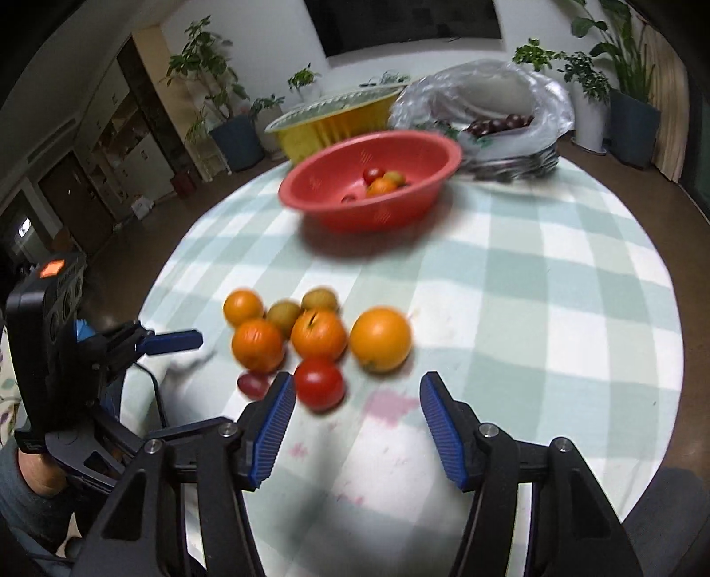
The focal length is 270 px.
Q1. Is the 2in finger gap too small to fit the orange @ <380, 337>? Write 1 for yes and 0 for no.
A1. 0

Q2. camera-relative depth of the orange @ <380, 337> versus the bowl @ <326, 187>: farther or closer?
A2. closer

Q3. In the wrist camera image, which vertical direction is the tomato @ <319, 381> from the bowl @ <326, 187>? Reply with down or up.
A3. down

